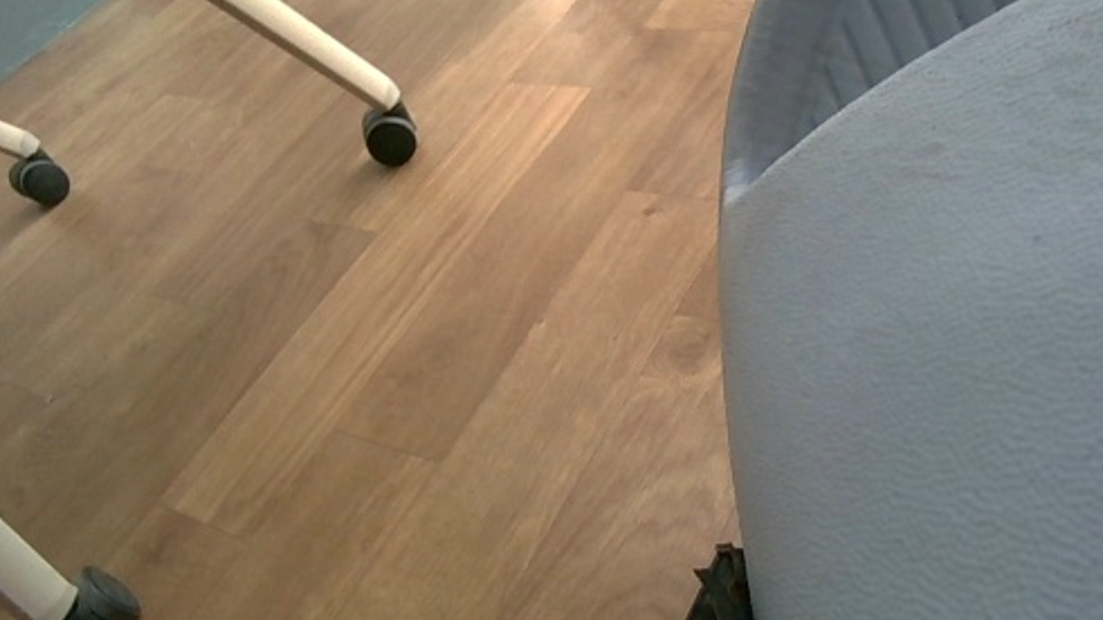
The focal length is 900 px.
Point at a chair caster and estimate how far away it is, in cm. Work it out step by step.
Pixel: (387, 131)
Opposite edges: (386, 113), (398, 165)
Size in the image = sqrt((398 - 386)**2 + (165 - 113)**2) = 53 px
Physical size ~ 5.7 cm
Distance from the camera = focal length * physical size / size in the image = 900 * 5.7 / 53 = 96.8 cm
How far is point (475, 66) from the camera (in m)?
1.043
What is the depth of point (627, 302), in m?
0.745
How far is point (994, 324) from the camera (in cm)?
6.7
